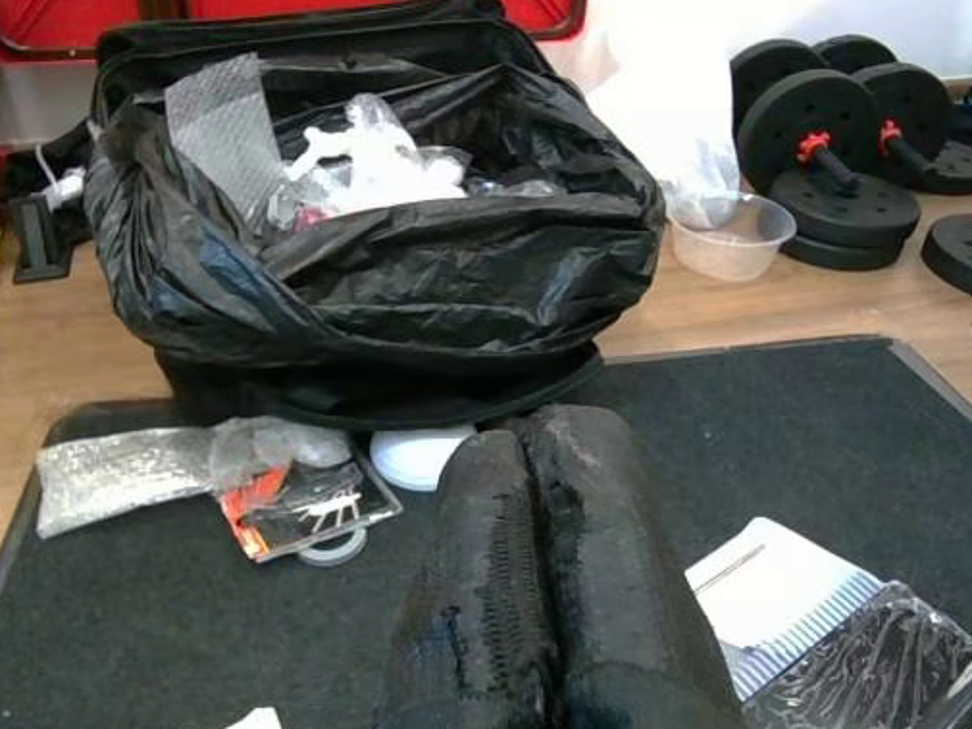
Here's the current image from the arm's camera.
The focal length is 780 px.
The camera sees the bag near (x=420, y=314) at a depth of 0.666 metres.
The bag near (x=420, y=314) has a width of 0.483 metres.
